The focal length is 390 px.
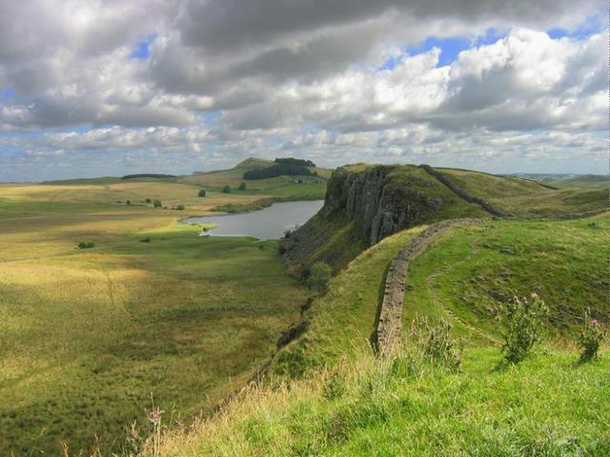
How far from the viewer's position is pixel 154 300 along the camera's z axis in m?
57.0

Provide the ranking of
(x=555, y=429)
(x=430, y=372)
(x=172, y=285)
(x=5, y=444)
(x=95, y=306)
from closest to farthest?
(x=555, y=429) < (x=430, y=372) < (x=5, y=444) < (x=95, y=306) < (x=172, y=285)

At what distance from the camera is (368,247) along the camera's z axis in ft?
240

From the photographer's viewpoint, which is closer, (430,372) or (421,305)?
(430,372)

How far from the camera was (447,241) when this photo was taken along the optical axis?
3728 cm

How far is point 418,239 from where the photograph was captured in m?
37.5

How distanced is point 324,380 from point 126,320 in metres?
43.4

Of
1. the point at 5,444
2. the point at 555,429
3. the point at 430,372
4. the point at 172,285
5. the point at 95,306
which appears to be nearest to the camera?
the point at 555,429

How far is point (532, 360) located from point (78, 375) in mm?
34189

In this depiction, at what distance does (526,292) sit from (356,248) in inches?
1964

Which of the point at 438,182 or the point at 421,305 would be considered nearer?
the point at 421,305

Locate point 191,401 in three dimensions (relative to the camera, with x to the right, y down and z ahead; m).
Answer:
(-8.18, 12.43, 27.72)

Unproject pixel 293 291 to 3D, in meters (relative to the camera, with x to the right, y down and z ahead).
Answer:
(-1.94, 10.30, 62.69)

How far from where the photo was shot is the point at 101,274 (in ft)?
232

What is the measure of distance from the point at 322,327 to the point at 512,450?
19.4 meters

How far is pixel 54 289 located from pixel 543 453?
65785mm

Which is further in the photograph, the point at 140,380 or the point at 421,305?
the point at 140,380

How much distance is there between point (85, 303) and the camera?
53188 mm

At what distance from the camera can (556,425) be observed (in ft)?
20.1

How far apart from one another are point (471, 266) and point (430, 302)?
6.73 metres

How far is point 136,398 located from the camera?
2844 centimetres

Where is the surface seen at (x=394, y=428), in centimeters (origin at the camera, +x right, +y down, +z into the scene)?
(165, 373, 716)

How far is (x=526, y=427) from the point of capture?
6.33 metres
